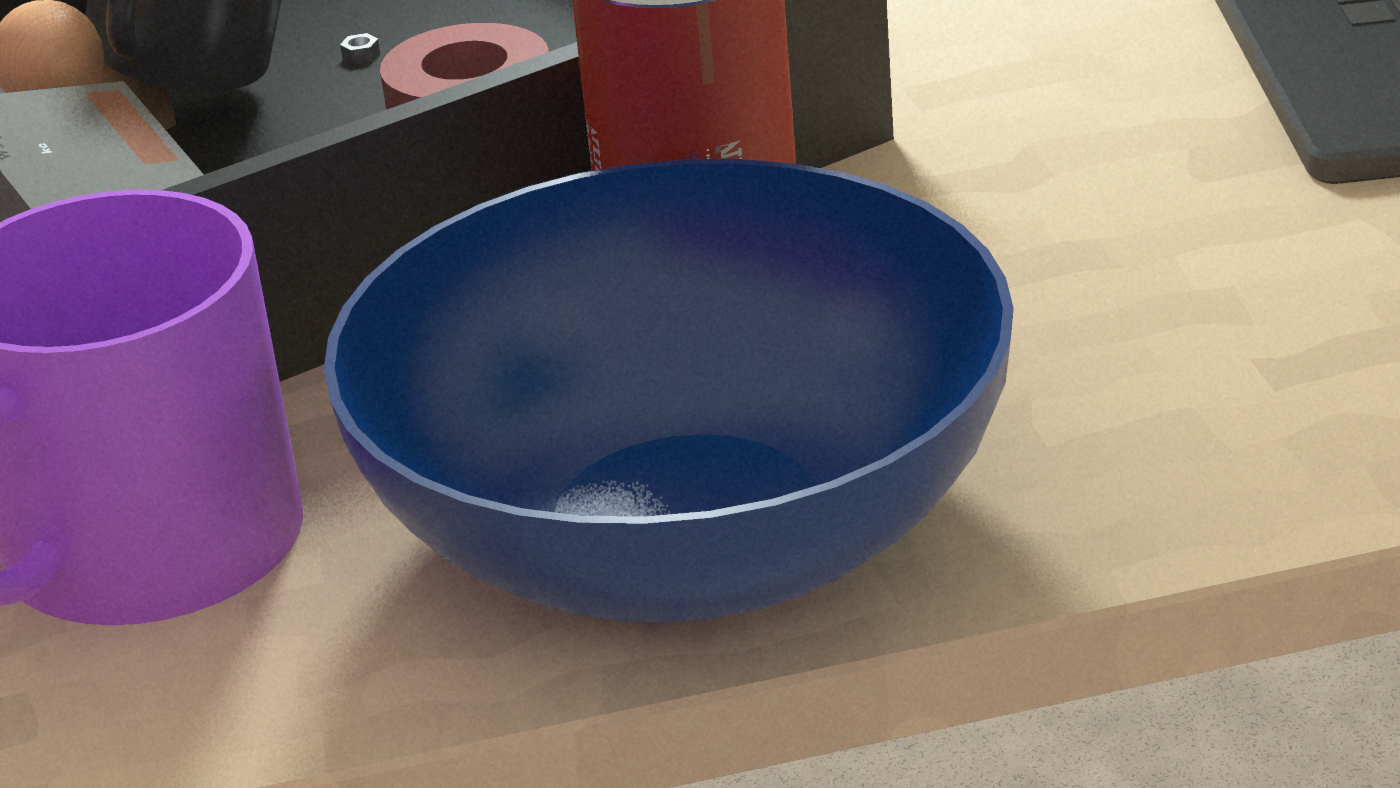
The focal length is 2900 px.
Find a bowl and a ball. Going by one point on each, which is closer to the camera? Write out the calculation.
Bowl: pixel (673, 382), depth: about 89.5 cm
Ball: pixel (48, 48), depth: about 101.7 cm
Comparison: 89.5 < 101.7
Closer to the camera: bowl
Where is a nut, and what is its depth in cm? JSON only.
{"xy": [360, 49], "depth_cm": 111.6}
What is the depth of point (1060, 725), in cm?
181.7
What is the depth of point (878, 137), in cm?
103.4
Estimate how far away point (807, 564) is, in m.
0.757
